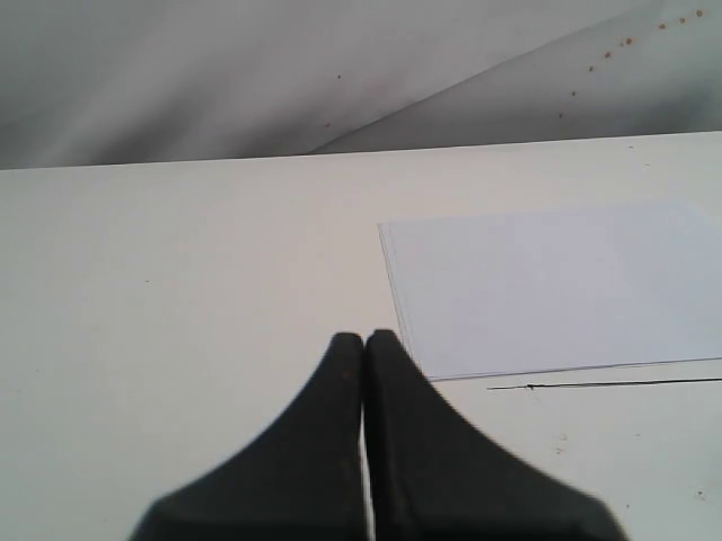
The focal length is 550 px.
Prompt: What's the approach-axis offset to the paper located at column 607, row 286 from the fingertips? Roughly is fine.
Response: 31cm

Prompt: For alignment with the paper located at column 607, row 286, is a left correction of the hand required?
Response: nope

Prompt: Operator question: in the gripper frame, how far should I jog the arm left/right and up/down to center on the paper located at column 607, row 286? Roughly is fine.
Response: 20cm to the right; 12cm down

